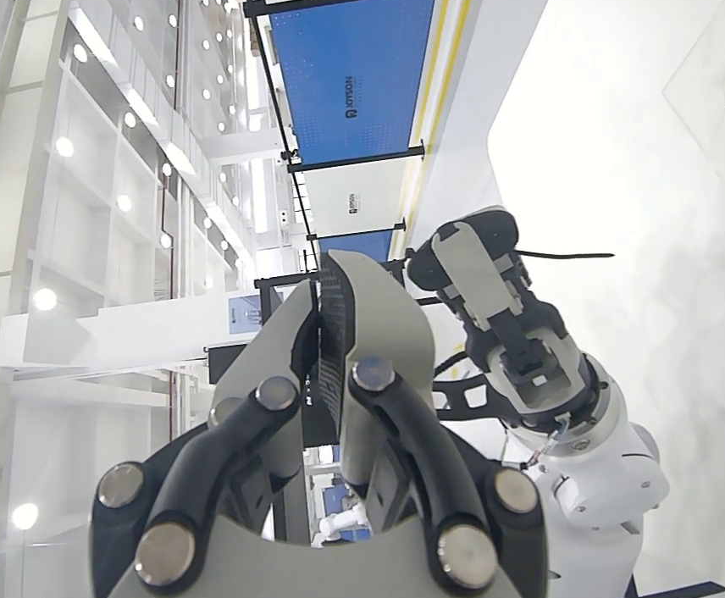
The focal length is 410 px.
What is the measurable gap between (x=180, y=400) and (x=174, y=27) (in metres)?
4.408

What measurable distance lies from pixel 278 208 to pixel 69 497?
3.624 metres

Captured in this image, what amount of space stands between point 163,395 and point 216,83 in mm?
3973

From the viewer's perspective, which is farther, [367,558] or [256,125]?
[256,125]

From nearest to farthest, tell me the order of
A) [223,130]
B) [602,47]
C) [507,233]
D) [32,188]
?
[507,233] < [602,47] < [32,188] < [223,130]

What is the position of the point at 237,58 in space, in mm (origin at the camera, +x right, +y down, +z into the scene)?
(-1759, -3352, 5305)

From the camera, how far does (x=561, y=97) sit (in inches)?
18.60

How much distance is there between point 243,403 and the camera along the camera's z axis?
0.278 feet

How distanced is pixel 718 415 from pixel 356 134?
2549 mm

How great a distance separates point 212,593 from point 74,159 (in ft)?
14.068

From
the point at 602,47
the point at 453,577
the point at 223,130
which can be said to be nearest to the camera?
the point at 453,577

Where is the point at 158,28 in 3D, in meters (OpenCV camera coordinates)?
(-2.433, -3.195, 4.349)

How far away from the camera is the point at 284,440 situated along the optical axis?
3.39 inches

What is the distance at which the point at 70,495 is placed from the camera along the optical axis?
9.824 feet

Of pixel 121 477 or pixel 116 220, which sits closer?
pixel 121 477

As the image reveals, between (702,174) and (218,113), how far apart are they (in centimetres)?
574.3

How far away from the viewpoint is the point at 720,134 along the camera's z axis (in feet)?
0.937

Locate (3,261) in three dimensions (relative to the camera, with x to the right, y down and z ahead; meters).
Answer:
(-2.314, -0.218, 2.439)

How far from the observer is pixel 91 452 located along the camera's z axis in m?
3.236

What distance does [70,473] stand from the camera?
9.912 feet

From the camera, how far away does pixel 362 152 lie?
2757mm

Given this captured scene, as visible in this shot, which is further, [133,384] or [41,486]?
[133,384]

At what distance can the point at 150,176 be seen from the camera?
4.197 m
